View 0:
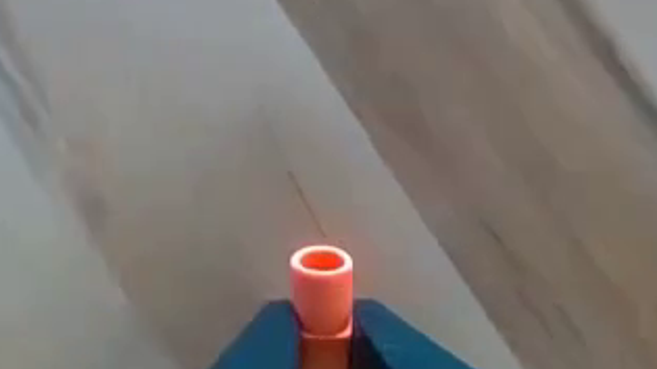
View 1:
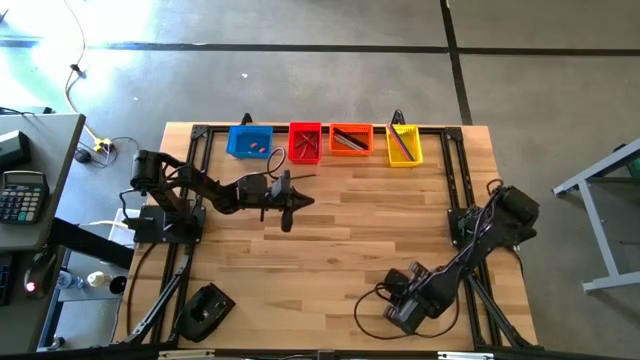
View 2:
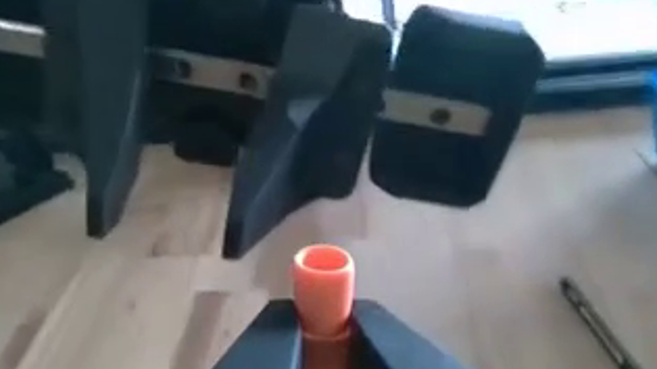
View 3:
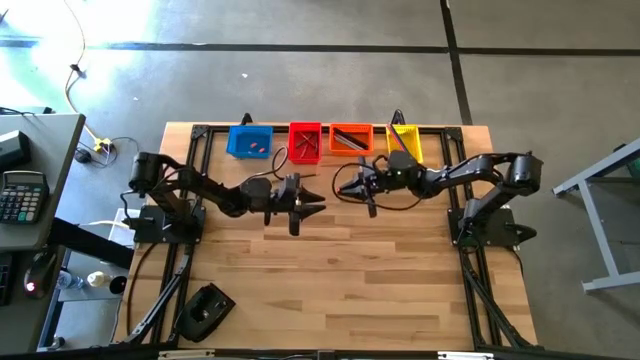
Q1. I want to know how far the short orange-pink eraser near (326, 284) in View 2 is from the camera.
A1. 9.8 cm from the camera.

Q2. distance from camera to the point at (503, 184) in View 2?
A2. About 46.3 cm from the camera.

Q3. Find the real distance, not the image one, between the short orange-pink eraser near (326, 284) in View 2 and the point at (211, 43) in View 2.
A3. Roughly 13.7 cm in a straight line.

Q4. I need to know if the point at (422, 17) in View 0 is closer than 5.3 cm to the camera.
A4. nope

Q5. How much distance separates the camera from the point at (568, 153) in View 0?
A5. Somewhere near 11.8 cm.

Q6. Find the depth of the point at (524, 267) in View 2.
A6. About 38.0 cm.

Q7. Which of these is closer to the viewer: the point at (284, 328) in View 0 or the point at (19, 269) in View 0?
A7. Going with the point at (284, 328) in View 0.

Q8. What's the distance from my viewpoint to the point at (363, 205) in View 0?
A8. About 11.7 cm.

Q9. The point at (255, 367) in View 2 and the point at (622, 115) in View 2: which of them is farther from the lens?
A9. Probably the point at (622, 115) in View 2.

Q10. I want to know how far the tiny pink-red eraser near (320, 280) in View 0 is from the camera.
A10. That's 10.0 cm.

